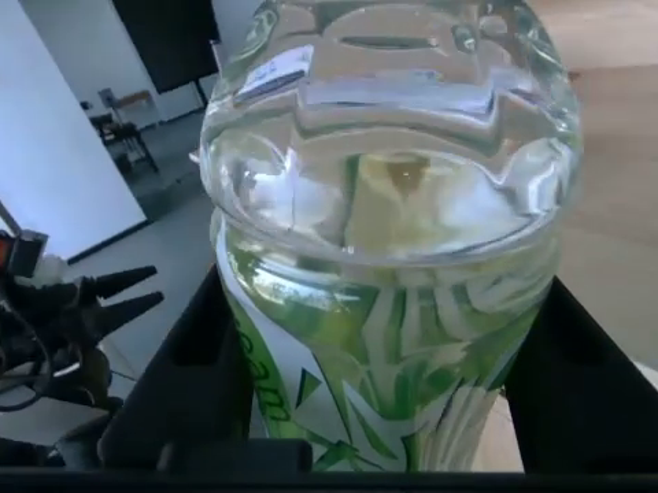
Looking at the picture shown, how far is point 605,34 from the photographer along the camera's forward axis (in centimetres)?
68.5

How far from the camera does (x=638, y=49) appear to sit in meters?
0.652

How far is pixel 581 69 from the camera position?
74.4cm

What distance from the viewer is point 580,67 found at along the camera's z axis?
745 millimetres

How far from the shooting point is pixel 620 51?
0.677 m
